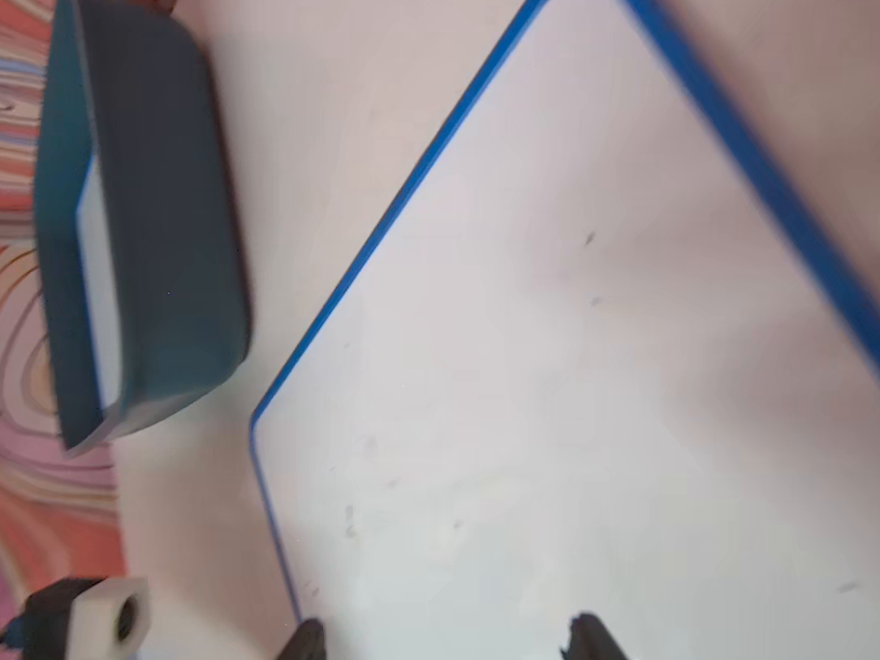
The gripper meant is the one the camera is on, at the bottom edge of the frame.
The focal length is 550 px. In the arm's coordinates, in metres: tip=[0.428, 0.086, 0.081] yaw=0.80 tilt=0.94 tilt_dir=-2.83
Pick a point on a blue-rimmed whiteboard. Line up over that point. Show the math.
Blue-rimmed whiteboard: at (601, 399)
Going straight down, the gripper lands at: (674, 535)
Offset right in the picture ≈ -0.022 m
Offset up in the picture ≈ 0.030 m
Picture right, in the arm's axes = (cos(yaw), sin(yaw)) = (cos(0.80), sin(0.80)) = (0.697, 0.717)
Picture up, in the arm's axes = (-sin(yaw), cos(yaw)) = (-0.717, 0.697)
Move = offset right · picture right + offset up · picture up = -0.022 · (0.697, 0.717) + 0.030 · (-0.717, 0.697) = (-0.037, 0.005) m
Goal = tip + move = (0.428, 0.086) + (-0.037, 0.005) = (0.391, 0.091) m
Distance to move = √((-0.037)² + 0.005²) = 0.037 m
Lined up already (within 0.02 m)? 0.037 ≥ 0.02, so no
